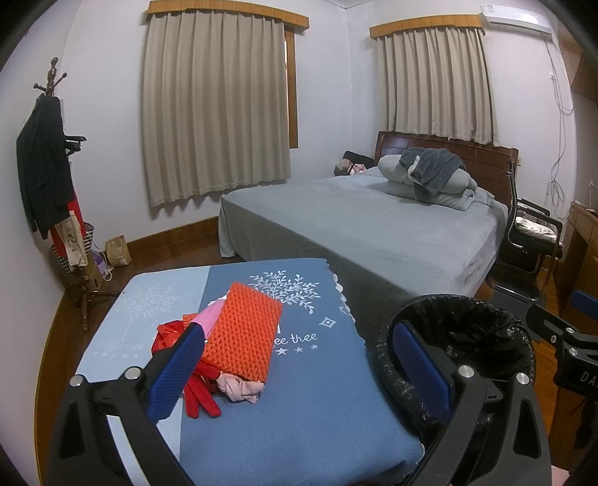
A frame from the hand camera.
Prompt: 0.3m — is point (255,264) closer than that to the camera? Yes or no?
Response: no

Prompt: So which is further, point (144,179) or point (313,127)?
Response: point (313,127)

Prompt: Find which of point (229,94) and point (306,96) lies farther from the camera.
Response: point (306,96)

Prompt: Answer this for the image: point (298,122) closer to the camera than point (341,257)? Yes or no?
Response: no

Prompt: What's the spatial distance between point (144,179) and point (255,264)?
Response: about 1.82m

